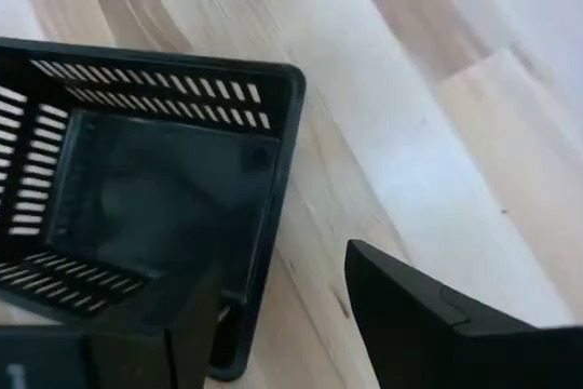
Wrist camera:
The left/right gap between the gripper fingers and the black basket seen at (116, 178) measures 9 centimeters to the left.
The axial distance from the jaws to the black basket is 10 centimeters.
